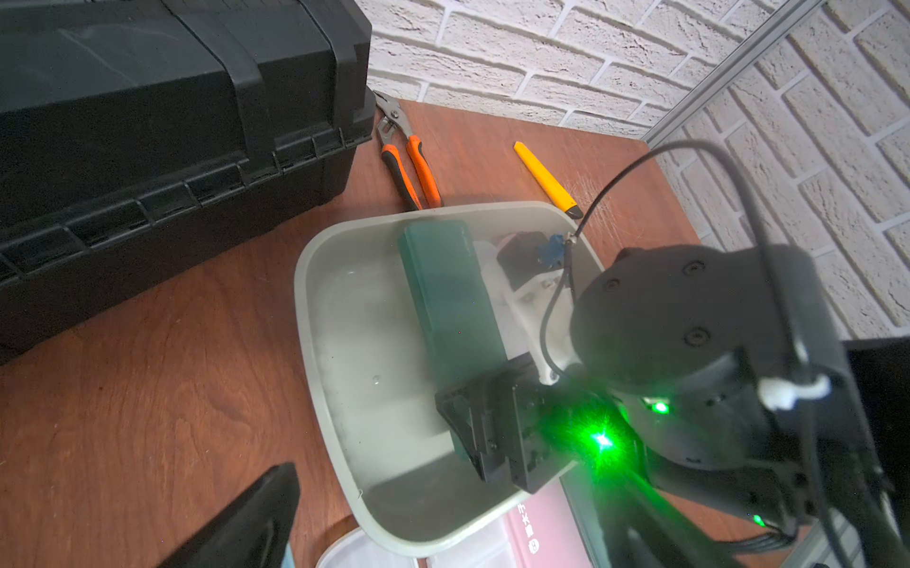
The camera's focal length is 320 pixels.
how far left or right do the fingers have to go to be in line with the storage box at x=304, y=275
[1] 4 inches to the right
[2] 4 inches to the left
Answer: [2] 4 inches to the left
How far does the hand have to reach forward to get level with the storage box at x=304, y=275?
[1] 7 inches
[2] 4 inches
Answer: [1] 7 inches
